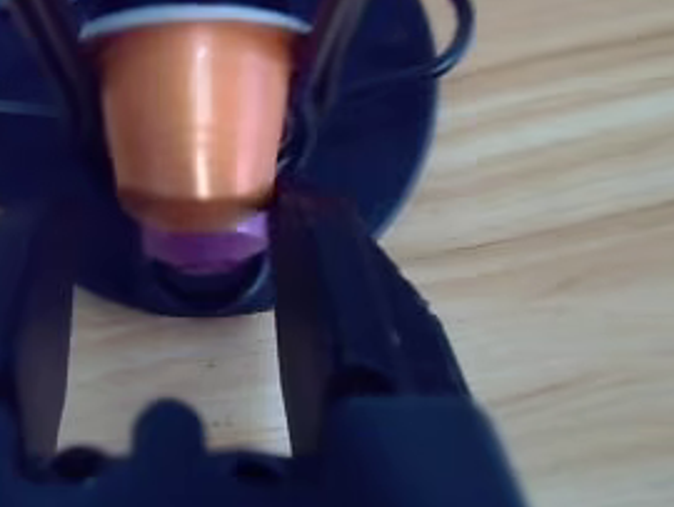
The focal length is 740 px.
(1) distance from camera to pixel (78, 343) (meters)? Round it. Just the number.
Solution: 0.16
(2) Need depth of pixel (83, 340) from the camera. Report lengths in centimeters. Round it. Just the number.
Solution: 16
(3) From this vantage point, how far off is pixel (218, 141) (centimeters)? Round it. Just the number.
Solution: 10
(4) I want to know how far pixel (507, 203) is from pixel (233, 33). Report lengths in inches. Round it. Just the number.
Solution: 4
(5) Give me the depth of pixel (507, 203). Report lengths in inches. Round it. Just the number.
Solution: 7
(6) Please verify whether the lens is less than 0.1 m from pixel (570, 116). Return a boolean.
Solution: false
